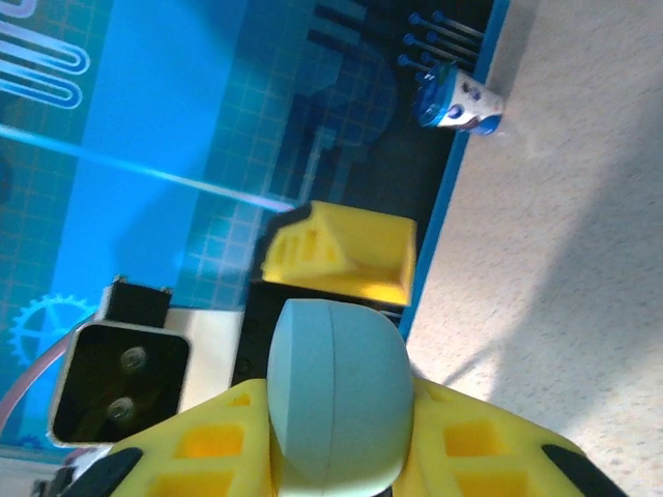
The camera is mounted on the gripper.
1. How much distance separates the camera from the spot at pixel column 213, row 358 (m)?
0.179 m.
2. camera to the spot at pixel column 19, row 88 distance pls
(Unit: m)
0.609 m.
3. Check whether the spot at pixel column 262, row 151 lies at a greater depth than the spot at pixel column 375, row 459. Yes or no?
Yes.
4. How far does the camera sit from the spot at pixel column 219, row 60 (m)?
0.659 m.
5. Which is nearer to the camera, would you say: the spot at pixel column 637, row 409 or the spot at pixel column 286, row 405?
The spot at pixel column 286, row 405.
